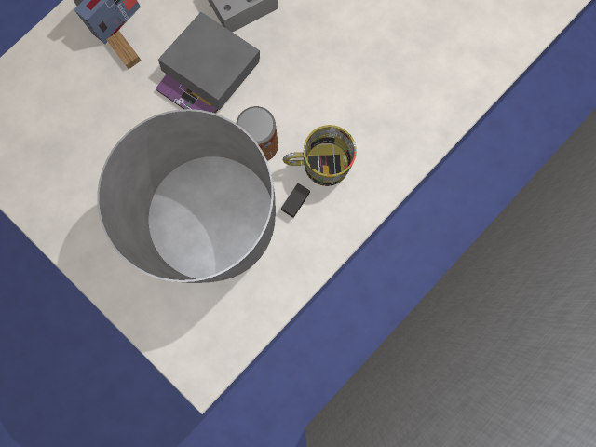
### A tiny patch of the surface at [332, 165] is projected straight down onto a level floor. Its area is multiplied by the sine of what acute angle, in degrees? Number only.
90

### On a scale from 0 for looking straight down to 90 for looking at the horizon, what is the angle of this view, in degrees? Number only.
8

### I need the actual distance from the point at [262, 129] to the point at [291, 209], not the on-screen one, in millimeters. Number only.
158

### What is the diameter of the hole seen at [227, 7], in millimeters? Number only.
13

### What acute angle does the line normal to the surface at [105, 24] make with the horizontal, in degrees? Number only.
0

